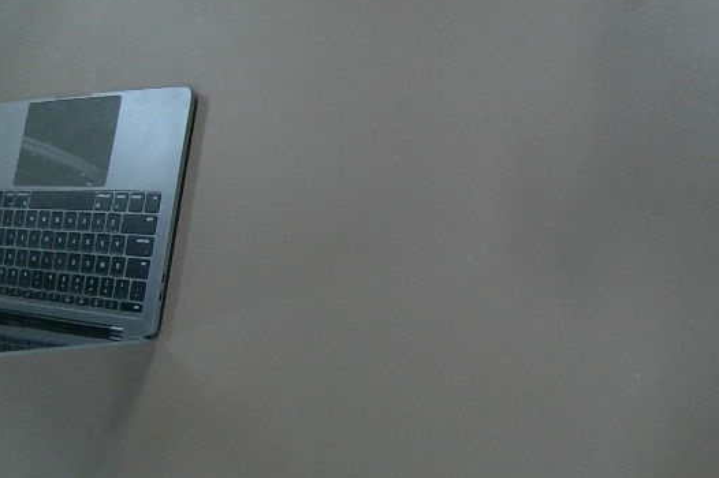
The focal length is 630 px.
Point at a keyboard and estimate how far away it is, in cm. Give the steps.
Location: (74, 247)
Edge pixels: (79, 190), (79, 306)
Size in pixels = 306 − 190 = 116 px
Real size ≈ 10.6 cm
Distance = focal length × real size ÷ size in pixels = 630 × 10.6 ÷ 116 = 57.6 cm
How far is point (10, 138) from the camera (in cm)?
63.2
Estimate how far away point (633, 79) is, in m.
0.379
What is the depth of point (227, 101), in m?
0.521
